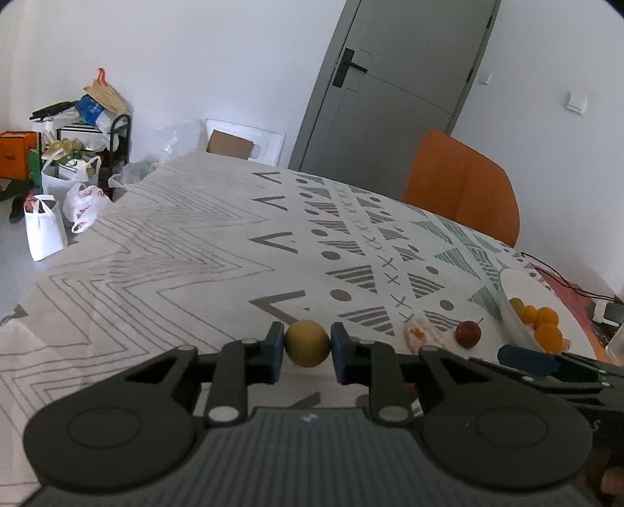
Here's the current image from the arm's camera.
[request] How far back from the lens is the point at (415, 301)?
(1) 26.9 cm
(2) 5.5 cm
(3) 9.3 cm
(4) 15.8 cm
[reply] (1) 26.9 cm
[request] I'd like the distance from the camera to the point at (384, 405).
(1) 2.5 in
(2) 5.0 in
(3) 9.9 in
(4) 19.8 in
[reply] (1) 2.5 in
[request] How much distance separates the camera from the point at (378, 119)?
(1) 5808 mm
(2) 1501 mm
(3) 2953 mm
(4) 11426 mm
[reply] (2) 1501 mm
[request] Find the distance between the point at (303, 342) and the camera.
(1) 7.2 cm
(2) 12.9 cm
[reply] (2) 12.9 cm
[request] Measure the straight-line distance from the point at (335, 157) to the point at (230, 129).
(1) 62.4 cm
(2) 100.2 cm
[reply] (1) 62.4 cm
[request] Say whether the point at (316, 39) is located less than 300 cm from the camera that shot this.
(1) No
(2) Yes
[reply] (2) Yes
